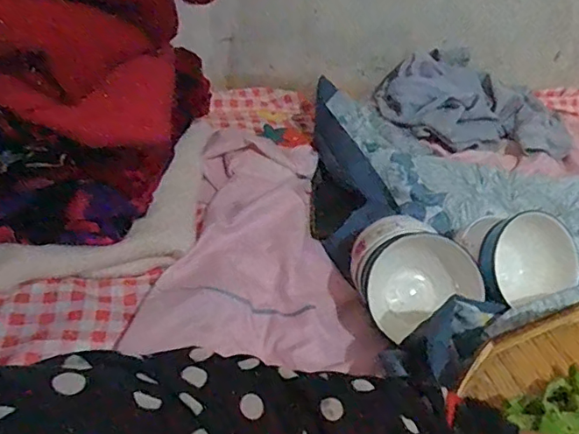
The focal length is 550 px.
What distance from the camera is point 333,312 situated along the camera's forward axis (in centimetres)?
69.7

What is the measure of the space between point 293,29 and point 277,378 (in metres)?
0.86

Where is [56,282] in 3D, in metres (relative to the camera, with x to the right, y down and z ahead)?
(-0.277, 0.078, 0.658)

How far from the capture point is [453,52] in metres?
1.11

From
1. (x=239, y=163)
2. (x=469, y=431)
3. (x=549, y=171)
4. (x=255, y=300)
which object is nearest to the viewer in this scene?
(x=469, y=431)

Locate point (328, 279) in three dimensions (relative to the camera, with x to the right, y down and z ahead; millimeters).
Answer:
(52, 84, 733)

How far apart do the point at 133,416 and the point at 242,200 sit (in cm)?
55.8

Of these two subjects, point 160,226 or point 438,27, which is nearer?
point 160,226

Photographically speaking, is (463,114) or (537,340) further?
(463,114)

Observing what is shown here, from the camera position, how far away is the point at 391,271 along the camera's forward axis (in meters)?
0.67

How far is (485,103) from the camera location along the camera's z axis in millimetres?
998

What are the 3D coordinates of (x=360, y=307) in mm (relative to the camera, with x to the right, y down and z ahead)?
(91, 117, 700)

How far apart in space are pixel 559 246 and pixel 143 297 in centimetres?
52.9

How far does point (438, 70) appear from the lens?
1.08 metres

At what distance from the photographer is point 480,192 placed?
84.4 centimetres

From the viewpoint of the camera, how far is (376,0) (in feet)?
3.45

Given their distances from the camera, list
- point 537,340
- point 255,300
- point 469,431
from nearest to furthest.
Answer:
1. point 469,431
2. point 537,340
3. point 255,300

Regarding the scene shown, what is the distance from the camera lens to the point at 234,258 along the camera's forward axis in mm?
699

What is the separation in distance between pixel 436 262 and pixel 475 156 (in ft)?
1.13

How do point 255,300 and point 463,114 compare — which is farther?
point 463,114

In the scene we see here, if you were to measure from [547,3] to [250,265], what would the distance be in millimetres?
866

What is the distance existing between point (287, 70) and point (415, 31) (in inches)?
10.74

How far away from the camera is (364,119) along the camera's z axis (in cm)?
97.6
